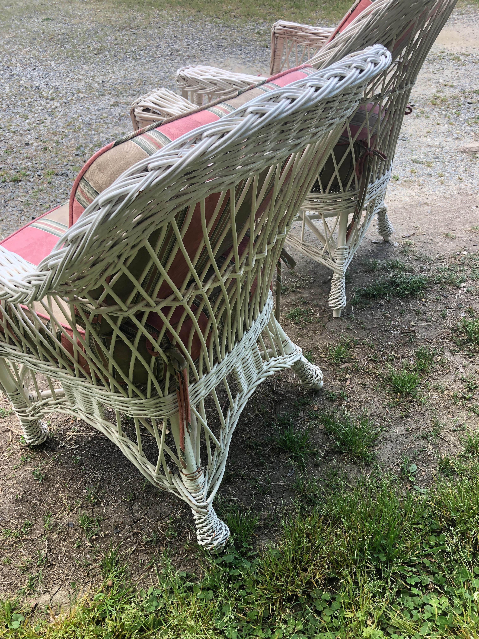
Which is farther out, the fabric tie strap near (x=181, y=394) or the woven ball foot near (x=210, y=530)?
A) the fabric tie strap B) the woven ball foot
B) the woven ball foot
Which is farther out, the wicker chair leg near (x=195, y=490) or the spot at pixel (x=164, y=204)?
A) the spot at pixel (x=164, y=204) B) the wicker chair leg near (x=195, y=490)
B) the wicker chair leg near (x=195, y=490)
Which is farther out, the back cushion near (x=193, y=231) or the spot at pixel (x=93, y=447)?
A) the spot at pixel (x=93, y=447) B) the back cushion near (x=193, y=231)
A) the spot at pixel (x=93, y=447)
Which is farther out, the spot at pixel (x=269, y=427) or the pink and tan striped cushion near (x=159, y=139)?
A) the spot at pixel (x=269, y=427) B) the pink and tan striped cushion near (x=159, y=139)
A) the spot at pixel (x=269, y=427)
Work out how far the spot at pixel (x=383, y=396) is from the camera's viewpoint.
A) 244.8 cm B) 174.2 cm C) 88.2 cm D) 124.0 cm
B) 174.2 cm
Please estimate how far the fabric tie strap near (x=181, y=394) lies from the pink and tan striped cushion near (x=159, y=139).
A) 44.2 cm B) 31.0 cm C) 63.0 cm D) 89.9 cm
A) 44.2 cm
